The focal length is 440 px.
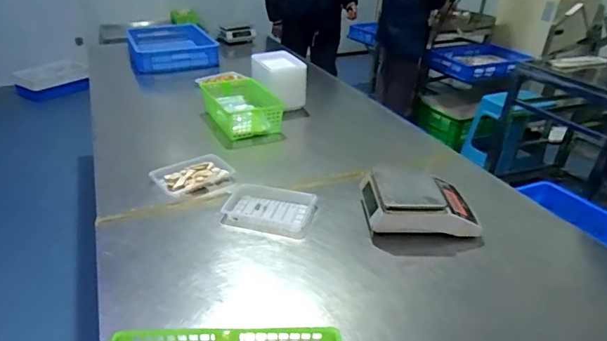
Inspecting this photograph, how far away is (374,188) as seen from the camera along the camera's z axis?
1.074 m

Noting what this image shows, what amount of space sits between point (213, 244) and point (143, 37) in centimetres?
184.9

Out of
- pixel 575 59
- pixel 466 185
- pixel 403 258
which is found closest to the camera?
pixel 403 258

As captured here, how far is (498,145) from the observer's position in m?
2.524

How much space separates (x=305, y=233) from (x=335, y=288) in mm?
188

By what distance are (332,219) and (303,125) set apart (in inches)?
30.16

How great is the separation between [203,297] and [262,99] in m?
0.900

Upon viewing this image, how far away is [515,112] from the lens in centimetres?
245.9

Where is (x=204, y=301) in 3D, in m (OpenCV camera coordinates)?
(-0.195, 0.257, 0.839)

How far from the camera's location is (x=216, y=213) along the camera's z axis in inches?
42.31

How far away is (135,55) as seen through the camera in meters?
2.121

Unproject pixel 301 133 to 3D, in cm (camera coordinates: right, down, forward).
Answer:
(-1.6, -14.1, 177.6)

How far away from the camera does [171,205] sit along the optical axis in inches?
43.45

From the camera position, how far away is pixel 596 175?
1.909m

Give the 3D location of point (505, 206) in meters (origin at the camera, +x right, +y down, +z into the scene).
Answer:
(0.535, 0.101, 1.232)

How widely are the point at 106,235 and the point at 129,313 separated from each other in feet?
0.819

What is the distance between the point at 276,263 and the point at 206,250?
15.8 centimetres

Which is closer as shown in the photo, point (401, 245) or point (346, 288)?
point (346, 288)

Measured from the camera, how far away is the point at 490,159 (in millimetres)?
2538

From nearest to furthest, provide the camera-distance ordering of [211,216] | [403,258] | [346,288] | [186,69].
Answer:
[346,288] → [403,258] → [211,216] → [186,69]

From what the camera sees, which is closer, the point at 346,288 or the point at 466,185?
the point at 346,288

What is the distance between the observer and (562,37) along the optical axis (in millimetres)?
2369

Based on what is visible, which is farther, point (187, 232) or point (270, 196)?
point (270, 196)
